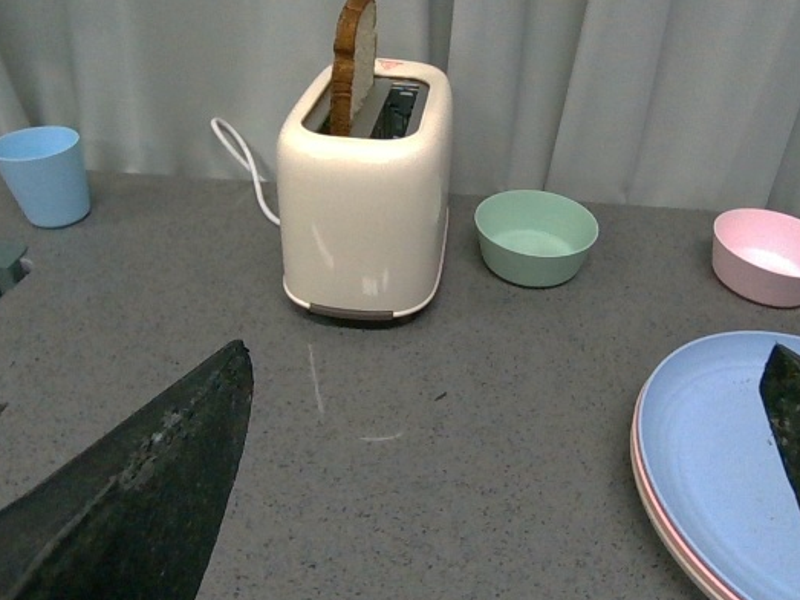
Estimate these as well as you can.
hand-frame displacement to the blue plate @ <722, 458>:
right by 17.9 cm, down by 26.1 cm and forward by 20.8 cm
